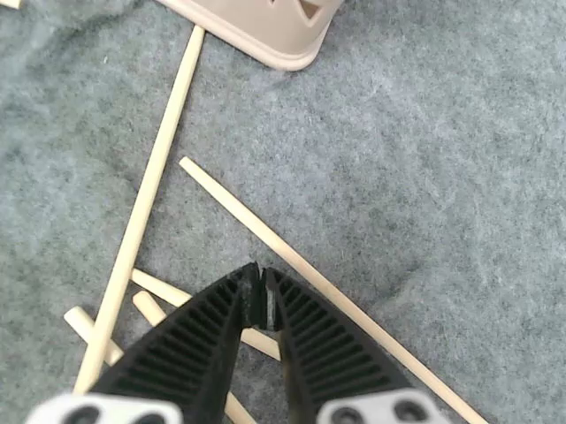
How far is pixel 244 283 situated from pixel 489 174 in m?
0.154

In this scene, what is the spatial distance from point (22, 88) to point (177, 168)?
0.192ft

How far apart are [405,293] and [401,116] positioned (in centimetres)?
8.6

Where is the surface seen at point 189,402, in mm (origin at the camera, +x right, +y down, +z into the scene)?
(-20, 37, 79)

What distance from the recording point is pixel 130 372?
8.2 centimetres

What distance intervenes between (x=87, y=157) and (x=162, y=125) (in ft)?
0.095

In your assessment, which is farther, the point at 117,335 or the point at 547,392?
the point at 547,392

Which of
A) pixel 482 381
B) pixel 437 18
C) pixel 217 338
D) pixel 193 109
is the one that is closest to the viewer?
pixel 217 338

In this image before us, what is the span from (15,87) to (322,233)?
0.126 m

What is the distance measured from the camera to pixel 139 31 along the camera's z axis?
15.9 centimetres

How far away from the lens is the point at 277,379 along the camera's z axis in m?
0.150

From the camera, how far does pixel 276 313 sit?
11.4 centimetres

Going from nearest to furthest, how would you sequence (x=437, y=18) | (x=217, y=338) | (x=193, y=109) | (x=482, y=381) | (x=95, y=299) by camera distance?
(x=217, y=338) < (x=95, y=299) < (x=193, y=109) < (x=482, y=381) < (x=437, y=18)

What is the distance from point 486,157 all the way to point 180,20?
0.537ft

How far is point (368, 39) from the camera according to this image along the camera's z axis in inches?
7.88

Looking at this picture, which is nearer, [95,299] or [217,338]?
[217,338]

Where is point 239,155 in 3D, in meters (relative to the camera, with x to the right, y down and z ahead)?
(-0.022, -0.023, 0.165)

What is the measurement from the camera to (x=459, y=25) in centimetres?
22.3

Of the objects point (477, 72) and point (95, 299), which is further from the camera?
point (477, 72)

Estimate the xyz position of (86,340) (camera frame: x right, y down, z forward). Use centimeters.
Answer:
(-6.7, 4.2, 13.0)

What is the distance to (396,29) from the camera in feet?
0.682

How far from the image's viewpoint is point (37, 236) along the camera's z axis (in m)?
0.132

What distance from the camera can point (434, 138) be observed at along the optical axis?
20.2 centimetres
